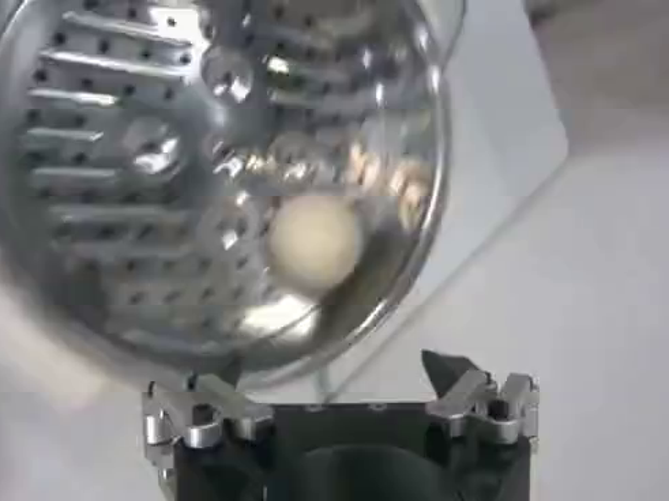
What's the as-the-crow-flies distance from the point at <402, 455> to the bun at <314, 243>?
=> 217 millimeters
What's the range from the camera to the bun at <314, 243>?
=> 319 millimeters
The point at <402, 455> vs the point at <331, 319>, which is nearer the lens?
=> The point at <402, 455>
distance camera the point at <339, 287>
=> 333 millimeters
Which sits closer to the camera, the point at <303, 223> or the point at <522, 172>, in this frame?
=> The point at <303, 223>
What's the depth of the point at <324, 113> in this frame?
=> 350 millimeters
Give the depth of the point at <330, 351> relative to the camera.
=> 291 millimeters
How far does the point at <339, 287> sit from the point at <303, 223>?
=> 55 millimeters
